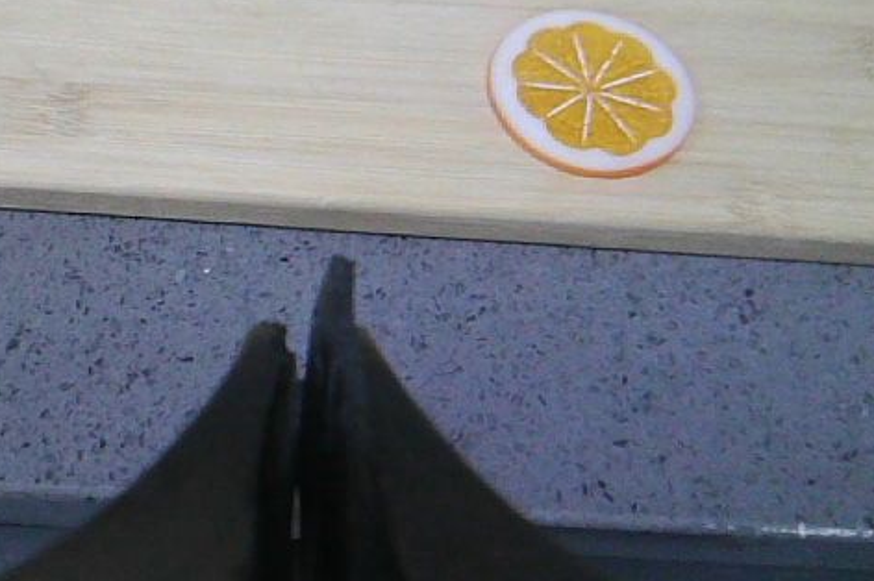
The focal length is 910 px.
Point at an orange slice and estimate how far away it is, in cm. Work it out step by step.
Location: (589, 91)
Endpoints: (489, 83), (693, 103)
Apparent size = √((693 - 489)² + (103 - 83)²) = 205 px
Actual size ≈ 5.8 cm
Distance = focal length × actual size / apparent size = 910 × 5.8 / 205 = 25.7 cm
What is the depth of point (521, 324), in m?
0.246
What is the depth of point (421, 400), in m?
0.234
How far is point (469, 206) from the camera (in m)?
0.246
